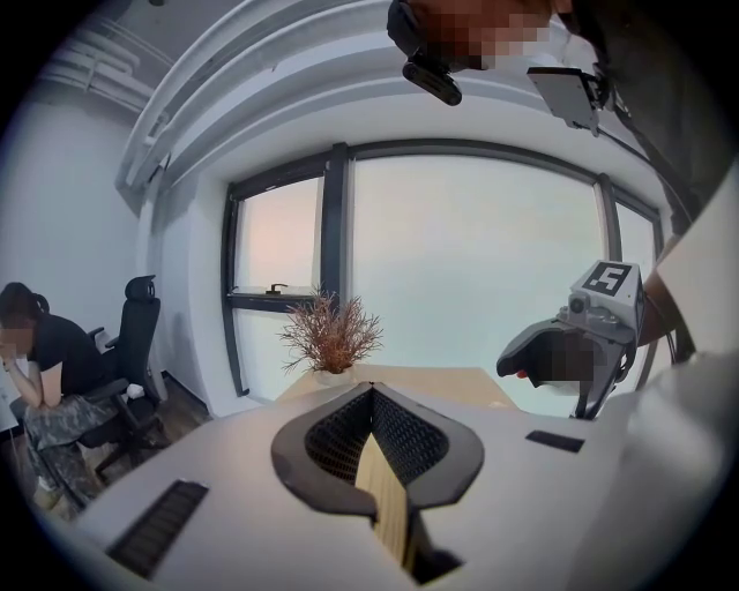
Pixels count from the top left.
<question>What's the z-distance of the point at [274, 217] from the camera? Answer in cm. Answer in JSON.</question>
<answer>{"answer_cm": 100.3}</answer>
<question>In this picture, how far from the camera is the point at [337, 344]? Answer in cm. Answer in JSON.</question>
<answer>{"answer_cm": 37.3}</answer>
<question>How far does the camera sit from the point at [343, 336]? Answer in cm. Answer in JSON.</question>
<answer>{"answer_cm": 37.9}</answer>
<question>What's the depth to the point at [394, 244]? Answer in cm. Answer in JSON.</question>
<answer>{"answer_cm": 87.9}</answer>
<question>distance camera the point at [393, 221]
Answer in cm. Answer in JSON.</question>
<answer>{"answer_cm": 86.9}</answer>
